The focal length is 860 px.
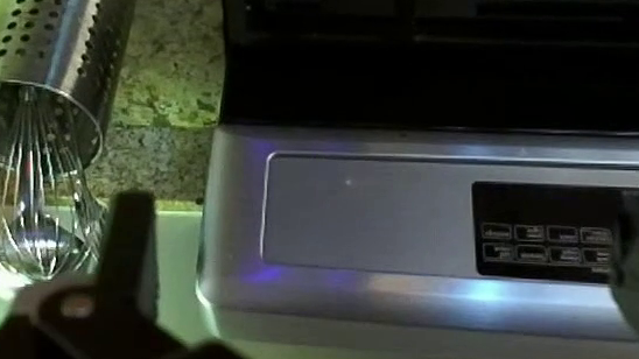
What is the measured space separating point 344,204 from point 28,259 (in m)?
0.268

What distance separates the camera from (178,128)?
941 millimetres

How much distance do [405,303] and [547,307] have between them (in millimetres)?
105

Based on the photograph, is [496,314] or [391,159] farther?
[391,159]

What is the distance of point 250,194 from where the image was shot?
71.6cm

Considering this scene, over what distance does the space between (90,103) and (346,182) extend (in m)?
0.222

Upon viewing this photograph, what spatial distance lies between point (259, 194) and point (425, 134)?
0.153 meters

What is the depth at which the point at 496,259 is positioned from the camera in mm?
688

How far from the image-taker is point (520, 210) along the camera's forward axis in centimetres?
71.1

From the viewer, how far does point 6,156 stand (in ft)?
2.250

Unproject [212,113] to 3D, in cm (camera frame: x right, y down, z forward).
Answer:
(-11.7, -7.2, 91.9)

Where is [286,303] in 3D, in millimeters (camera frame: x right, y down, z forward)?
(-27, 97, 673)

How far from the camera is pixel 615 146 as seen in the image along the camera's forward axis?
0.747 m

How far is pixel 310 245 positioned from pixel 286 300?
0.050 metres

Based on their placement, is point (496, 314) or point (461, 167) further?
point (461, 167)

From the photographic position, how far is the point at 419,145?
0.743 metres

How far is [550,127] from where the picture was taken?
758mm

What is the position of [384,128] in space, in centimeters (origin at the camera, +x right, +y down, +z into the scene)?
(5.5, -4.4, 75.2)

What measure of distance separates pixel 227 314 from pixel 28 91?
0.243 metres

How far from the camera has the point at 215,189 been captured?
0.721 meters
